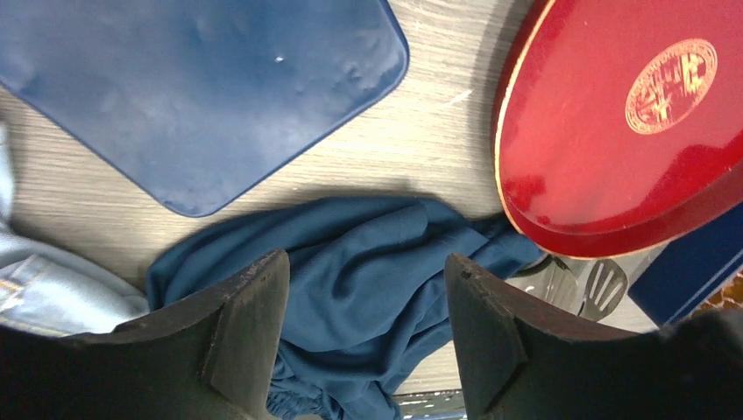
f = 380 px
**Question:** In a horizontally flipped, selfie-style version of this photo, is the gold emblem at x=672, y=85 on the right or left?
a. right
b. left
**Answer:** b. left

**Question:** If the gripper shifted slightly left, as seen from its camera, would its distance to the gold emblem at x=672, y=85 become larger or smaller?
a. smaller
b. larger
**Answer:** b. larger

